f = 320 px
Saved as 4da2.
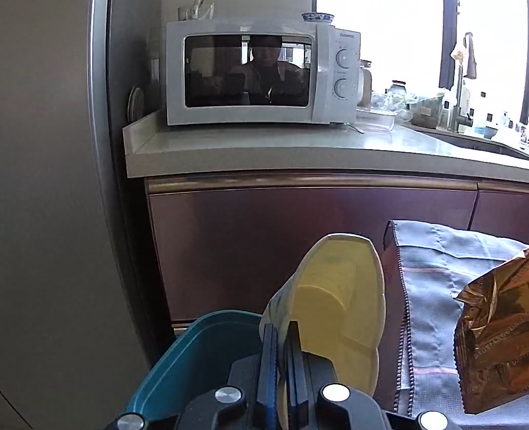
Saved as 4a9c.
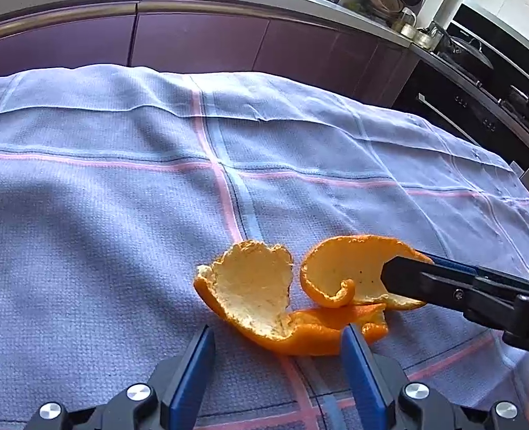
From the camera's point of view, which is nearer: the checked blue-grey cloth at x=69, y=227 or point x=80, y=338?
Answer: Point x=80, y=338
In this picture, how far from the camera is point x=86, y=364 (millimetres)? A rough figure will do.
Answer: 97 millimetres
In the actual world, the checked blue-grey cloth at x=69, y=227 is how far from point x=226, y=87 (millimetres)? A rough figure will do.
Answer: 194 millimetres
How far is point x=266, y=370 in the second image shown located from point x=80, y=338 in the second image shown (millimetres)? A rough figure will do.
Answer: 78 millimetres
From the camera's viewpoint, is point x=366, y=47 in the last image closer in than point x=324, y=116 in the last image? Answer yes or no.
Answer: No
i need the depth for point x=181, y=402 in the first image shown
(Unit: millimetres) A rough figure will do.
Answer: 302 millimetres
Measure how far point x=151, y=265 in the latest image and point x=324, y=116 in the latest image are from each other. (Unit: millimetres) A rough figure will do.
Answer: 228 millimetres
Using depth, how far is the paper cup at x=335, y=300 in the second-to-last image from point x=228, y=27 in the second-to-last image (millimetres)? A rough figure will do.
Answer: 671 millimetres
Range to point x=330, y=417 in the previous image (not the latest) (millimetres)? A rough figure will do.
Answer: 69 millimetres
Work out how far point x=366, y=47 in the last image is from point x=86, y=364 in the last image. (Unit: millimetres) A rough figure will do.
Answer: 1300 millimetres
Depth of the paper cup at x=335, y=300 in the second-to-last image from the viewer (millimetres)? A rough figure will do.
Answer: 129 millimetres
